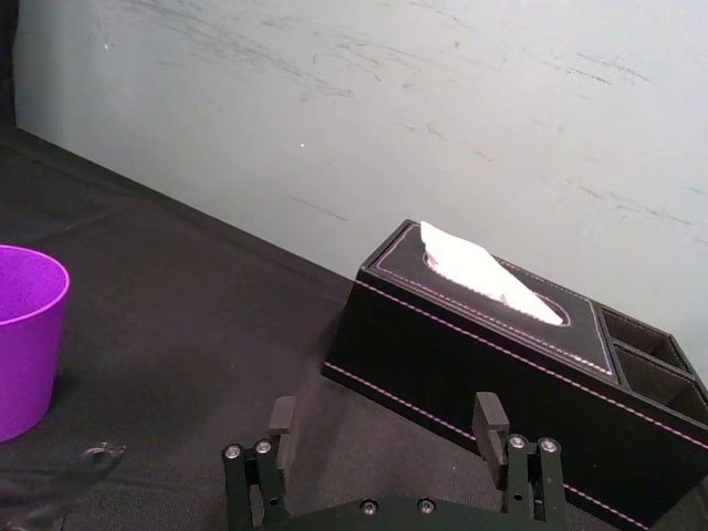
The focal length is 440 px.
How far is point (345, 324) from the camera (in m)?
0.30
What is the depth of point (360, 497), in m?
0.25
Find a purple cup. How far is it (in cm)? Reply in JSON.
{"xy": [33, 279], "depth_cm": 22.3}
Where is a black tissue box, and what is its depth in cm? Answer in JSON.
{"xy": [601, 382], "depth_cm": 25.2}
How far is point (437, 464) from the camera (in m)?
0.29
